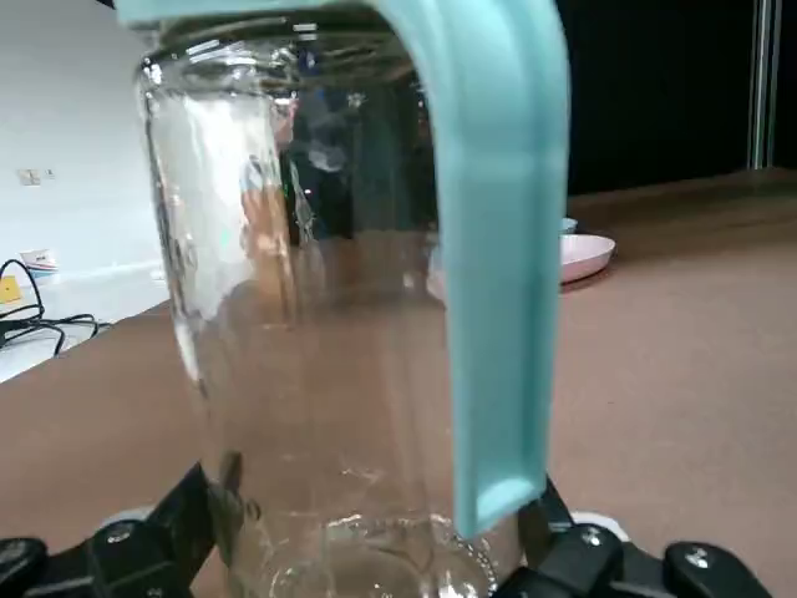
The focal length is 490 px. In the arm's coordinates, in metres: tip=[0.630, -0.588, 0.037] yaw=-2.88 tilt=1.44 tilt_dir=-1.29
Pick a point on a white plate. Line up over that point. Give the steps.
White plate: at (577, 264)
Where the gripper would land: (394, 553)
Error right in the image: about 0.166 m
Error up in the image: about 0.307 m
Image right, in the arm's axes = (cos(yaw), sin(yaw)) = (cos(-2.88), sin(-2.88)) = (-0.966, -0.259)
Image up, in the arm's axes = (-sin(yaw), cos(yaw)) = (0.259, -0.966)
Move = error right * image right + error up * image up = 0.166 * (-0.966, -0.259) + 0.307 * (0.259, -0.966) = (-0.081, -0.340) m
New position = tip + move = (0.630, -0.588) + (-0.081, -0.340) = (0.549, -0.928) m
Length of the move = sqrt((-0.081)^2 + (-0.340)^2) = 0.350 m
Lined up to begin with (within 0.02 m)? 0.350 >= 0.02, so no
